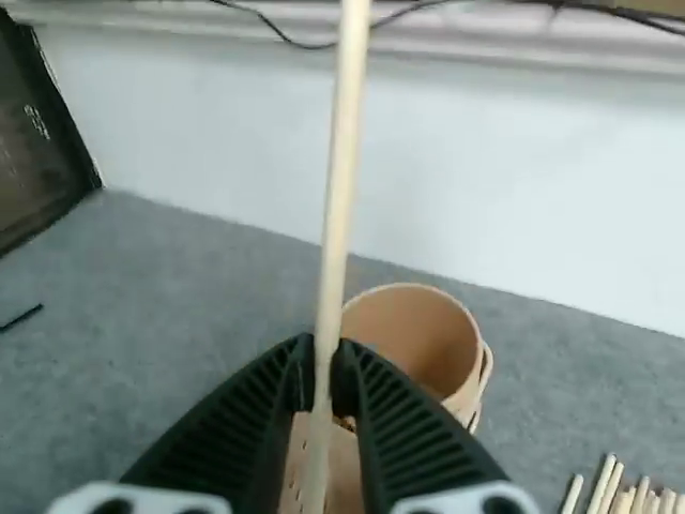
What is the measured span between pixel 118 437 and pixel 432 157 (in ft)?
1.175

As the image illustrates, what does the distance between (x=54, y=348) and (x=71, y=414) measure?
92mm

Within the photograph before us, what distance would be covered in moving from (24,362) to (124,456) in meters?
0.171

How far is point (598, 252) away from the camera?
0.416 metres

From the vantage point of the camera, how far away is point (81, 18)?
49.1cm

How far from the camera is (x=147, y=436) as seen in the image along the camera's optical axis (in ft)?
1.312

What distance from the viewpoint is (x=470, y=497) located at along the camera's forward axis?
7.5 cm

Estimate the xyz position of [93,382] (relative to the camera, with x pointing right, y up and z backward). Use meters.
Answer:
(-0.240, -0.115, -0.445)

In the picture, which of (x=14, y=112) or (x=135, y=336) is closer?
(x=135, y=336)

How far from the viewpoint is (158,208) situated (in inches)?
25.60

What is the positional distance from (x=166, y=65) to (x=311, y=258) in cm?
25.5

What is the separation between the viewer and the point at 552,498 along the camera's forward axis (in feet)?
1.110

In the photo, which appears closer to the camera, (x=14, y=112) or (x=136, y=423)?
(x=136, y=423)

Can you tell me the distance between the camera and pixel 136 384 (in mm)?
439

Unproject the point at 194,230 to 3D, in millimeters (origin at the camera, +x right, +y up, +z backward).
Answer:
(-203, 34, -608)

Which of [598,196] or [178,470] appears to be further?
[598,196]

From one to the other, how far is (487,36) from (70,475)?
44.9 cm

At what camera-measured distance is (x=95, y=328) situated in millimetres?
496

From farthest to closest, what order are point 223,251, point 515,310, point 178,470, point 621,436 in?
1. point 223,251
2. point 515,310
3. point 621,436
4. point 178,470

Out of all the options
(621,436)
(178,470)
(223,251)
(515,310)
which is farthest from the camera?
(223,251)

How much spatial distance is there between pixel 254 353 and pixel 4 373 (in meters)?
0.241

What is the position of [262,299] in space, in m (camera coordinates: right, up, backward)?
(-0.098, -0.044, -0.507)

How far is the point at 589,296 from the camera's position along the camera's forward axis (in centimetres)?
44.8
